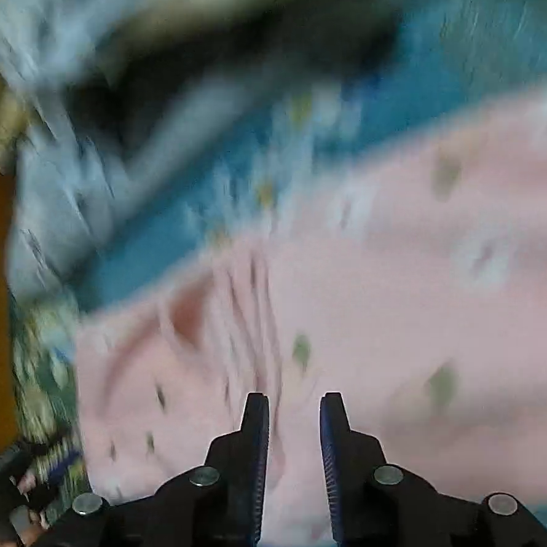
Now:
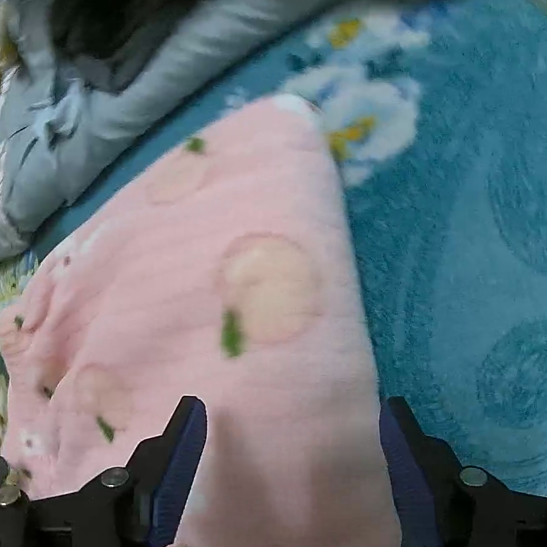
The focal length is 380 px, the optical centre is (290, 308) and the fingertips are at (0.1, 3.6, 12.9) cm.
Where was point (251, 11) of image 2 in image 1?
[223, 98]
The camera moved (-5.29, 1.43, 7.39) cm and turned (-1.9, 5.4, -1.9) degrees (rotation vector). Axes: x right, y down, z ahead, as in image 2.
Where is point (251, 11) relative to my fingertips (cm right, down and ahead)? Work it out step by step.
Same point in image 1: (223, 98)
Lens distortion: too large to triangulate
Depth by eye ≈ 21.2 cm
Right of the camera ≈ -2.8 cm
Down from the camera ≈ -21.6 cm
From the fingertips = (right, down, depth) - fingertips = (-2.8, -21.6, 21.2) - (0.1, 3.6, 12.9) = (-2.9, -25.2, 8.3) cm
Would the fingertips close on that exact spot? no
